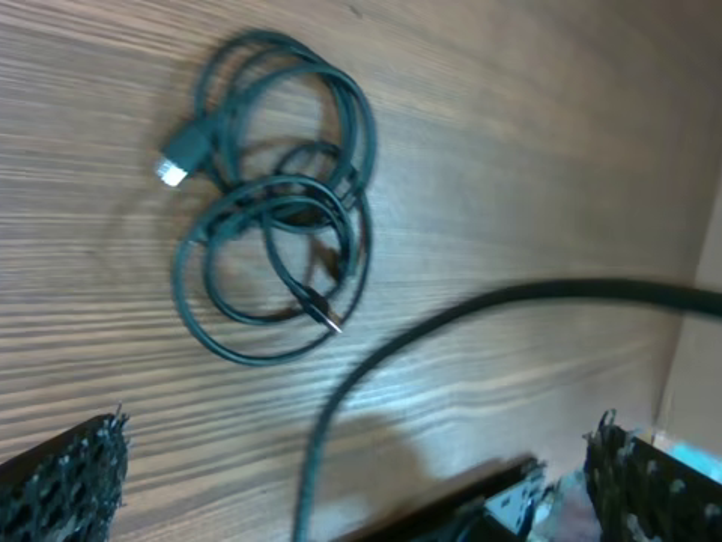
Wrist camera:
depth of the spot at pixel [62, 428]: 9.9 inches.
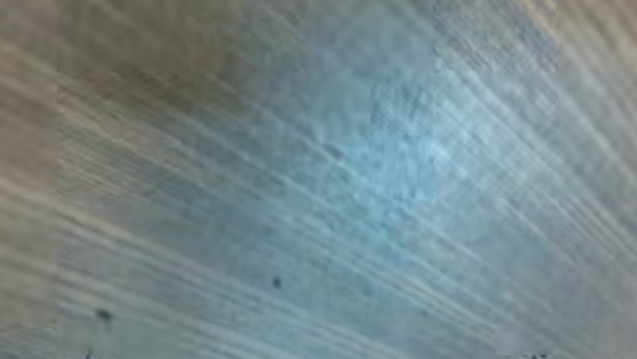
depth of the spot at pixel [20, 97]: 3.9 inches.
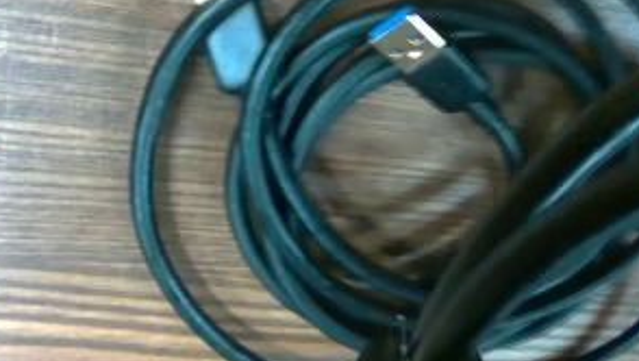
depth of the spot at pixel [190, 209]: 7.5 inches.
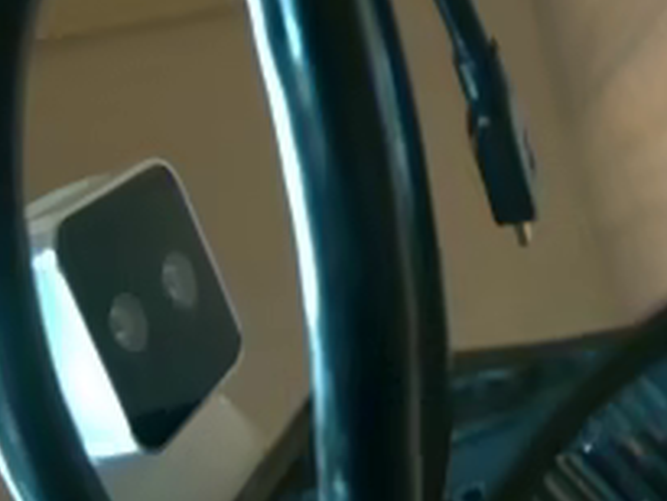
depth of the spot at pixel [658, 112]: 28.8 inches.
